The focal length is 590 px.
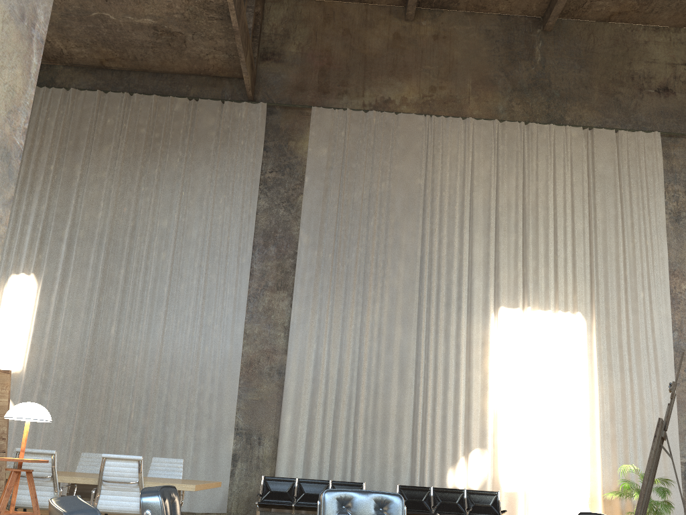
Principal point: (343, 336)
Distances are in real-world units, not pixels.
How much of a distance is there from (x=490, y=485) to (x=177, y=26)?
35.7 feet

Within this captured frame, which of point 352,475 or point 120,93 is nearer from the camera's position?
point 352,475

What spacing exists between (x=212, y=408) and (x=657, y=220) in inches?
394

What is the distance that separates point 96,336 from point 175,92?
224 inches

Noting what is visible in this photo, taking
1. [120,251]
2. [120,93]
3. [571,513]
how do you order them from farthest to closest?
[120,93] → [120,251] → [571,513]

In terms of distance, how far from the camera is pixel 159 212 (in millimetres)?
12220

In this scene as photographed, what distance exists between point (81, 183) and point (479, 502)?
10162mm

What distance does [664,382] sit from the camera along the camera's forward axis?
11702 millimetres

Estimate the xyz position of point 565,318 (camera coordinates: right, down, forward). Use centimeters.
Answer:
(452, -39, 1195)

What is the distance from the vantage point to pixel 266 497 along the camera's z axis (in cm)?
1019

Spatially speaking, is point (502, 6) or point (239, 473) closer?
point (239, 473)

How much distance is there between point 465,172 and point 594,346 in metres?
4.49

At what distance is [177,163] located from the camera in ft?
40.9

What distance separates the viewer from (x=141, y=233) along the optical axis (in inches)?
476

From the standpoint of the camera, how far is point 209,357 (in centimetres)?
1155

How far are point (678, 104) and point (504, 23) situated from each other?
4.34m

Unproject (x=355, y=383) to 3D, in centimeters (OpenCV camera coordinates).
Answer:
(24, 90, 1156)

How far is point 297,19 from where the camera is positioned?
44.3ft

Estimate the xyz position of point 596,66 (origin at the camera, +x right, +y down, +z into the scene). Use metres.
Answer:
(5.79, -6.19, 13.44)

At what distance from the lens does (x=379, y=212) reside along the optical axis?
12.4 metres

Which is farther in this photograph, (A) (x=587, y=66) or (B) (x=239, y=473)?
(A) (x=587, y=66)

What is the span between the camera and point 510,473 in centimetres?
1124

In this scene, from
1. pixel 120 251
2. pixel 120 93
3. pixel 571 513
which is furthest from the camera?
pixel 120 93
